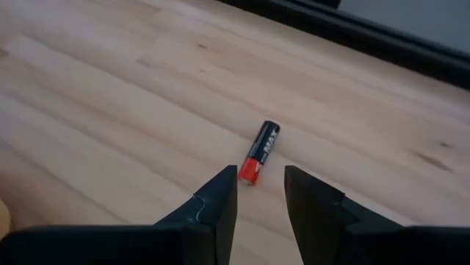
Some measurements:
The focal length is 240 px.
1. Tell me the distance between the camera and the loose battery seen at (261, 152). Measure in inches.
6.7 inches
